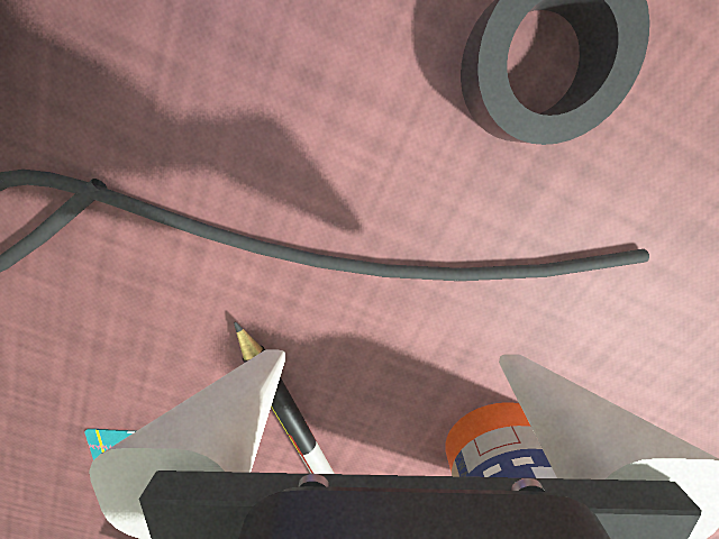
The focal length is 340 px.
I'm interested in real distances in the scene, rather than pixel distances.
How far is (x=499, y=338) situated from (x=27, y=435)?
256 mm

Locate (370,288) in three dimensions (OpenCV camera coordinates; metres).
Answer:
(0.005, 0.008, 0.151)

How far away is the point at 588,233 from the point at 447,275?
0.06 meters

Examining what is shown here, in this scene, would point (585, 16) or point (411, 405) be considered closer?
point (585, 16)

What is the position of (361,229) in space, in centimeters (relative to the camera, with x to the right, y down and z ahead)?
(0.1, -1.7, 14.1)

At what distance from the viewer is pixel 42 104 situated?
123mm

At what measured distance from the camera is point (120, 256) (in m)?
0.14

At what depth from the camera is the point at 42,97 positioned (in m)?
0.12

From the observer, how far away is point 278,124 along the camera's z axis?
0.12m

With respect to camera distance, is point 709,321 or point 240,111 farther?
point 709,321

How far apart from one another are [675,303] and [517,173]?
0.10 meters

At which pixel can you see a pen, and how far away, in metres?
[289,413], 0.167 metres

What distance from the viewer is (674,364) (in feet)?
0.55

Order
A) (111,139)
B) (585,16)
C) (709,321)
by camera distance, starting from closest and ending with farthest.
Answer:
(585,16) → (111,139) → (709,321)

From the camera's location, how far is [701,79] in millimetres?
119

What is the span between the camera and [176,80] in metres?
0.12

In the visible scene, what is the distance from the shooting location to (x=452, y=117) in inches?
4.89
